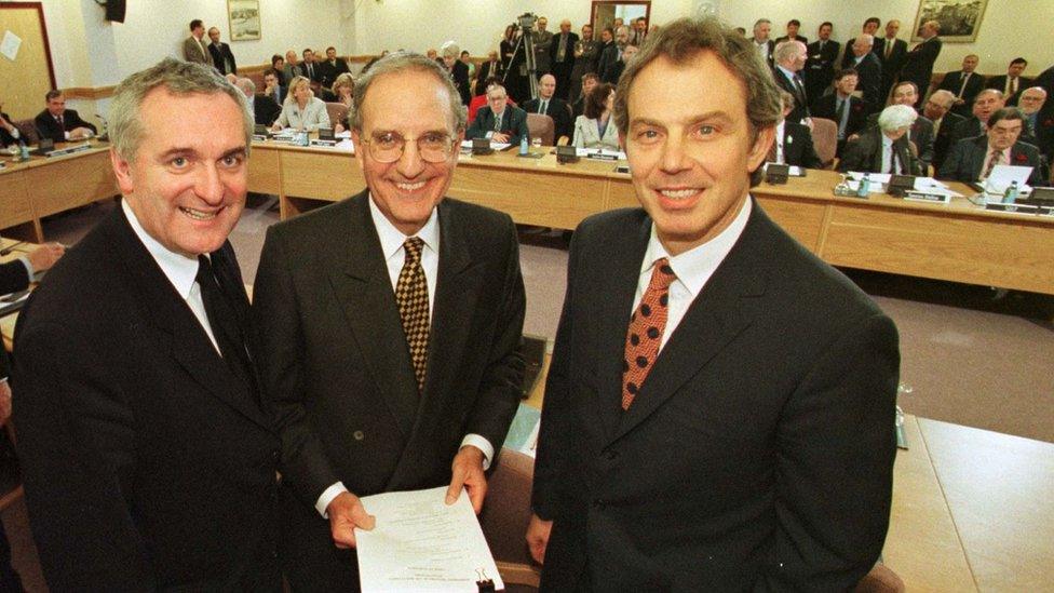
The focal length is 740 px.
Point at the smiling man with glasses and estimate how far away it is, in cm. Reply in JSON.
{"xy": [388, 325], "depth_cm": 117.0}
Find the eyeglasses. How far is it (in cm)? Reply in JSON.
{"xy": [397, 145], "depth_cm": 111.6}
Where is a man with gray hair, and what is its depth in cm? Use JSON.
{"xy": [708, 364], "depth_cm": 94.4}
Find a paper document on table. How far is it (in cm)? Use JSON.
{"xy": [423, 544], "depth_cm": 107.9}
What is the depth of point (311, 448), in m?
1.176
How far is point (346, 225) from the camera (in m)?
1.187
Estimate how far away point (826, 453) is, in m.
0.888
